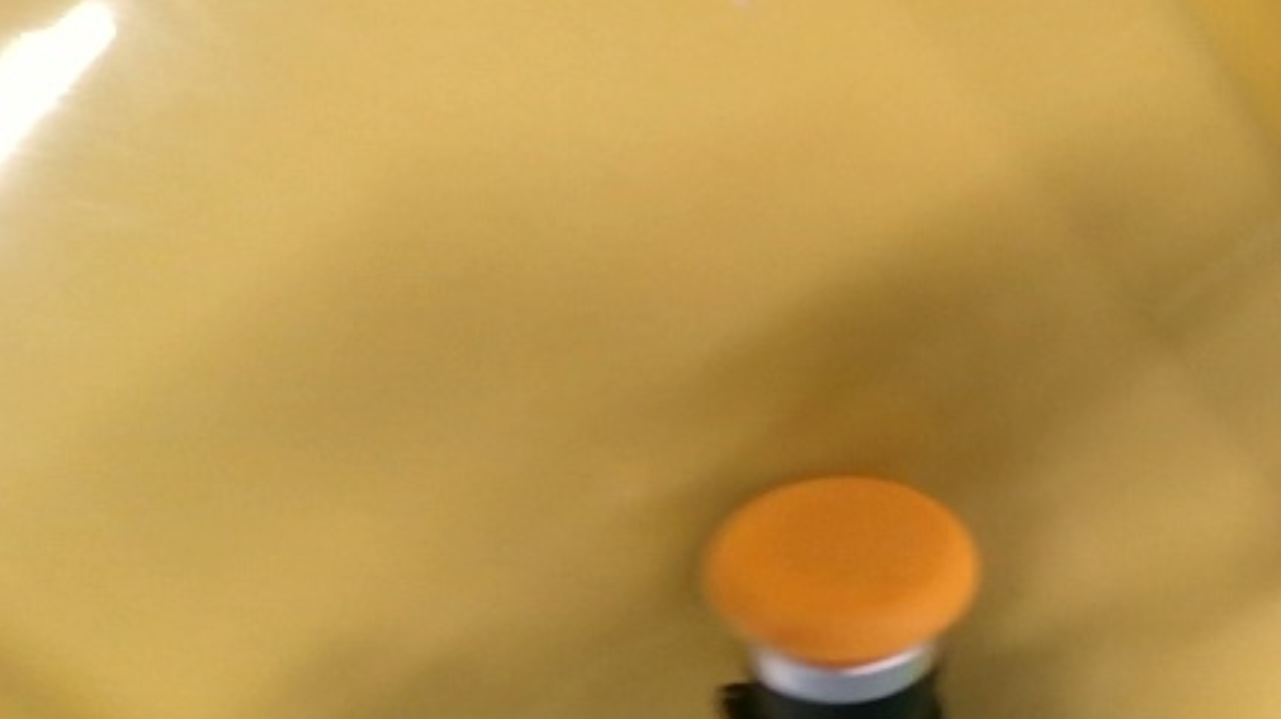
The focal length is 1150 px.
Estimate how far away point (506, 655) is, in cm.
19.3
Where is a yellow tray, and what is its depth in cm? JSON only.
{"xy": [658, 90], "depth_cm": 15.7}
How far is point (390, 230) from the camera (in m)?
0.163
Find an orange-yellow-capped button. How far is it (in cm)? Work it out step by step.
Position in the image: (842, 571)
Endpoints: (705, 571), (976, 571)
Size in pixels = 976 - 705 = 271 px
True size ≈ 3.9 cm
Depth = focal length * true size / size in pixels = 1150 * 3.9 / 271 = 16.5 cm
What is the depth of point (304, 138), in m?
0.158
